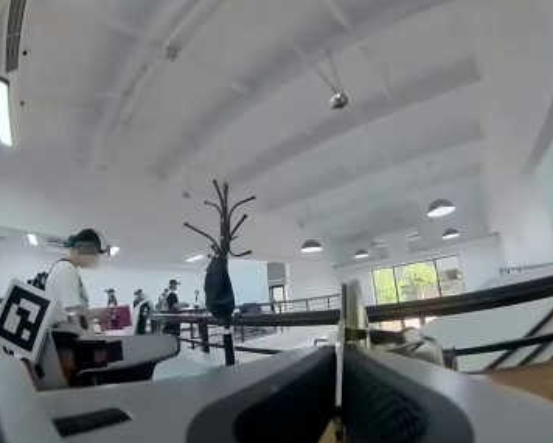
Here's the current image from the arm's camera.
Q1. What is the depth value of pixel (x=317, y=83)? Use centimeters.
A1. 302.1 cm

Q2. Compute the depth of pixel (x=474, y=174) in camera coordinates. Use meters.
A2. 4.318 m

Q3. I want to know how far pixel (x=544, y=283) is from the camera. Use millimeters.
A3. 514 mm

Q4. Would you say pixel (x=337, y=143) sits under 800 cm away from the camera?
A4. yes

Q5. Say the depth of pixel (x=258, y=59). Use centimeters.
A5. 267.1 cm

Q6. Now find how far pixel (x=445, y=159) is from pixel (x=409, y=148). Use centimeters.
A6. 88.8 cm

